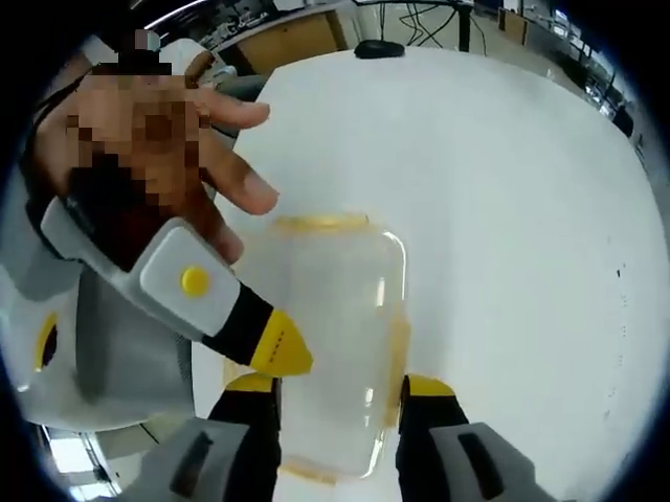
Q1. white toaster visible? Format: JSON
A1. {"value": false}

